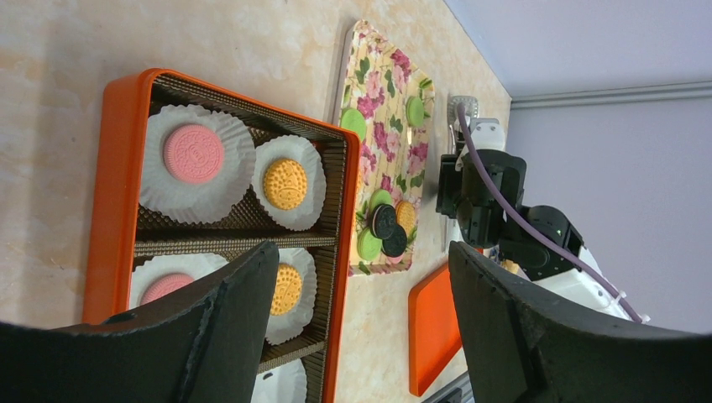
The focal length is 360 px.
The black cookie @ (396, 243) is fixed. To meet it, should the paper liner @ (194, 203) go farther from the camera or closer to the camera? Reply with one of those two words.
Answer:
farther
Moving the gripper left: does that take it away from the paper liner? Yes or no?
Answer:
no
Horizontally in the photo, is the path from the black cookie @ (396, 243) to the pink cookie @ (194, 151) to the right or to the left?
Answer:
left
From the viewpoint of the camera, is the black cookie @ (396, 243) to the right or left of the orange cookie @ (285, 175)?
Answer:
right
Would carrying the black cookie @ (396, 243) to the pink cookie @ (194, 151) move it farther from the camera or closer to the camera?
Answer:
closer
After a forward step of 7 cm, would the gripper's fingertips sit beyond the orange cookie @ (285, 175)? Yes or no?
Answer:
no
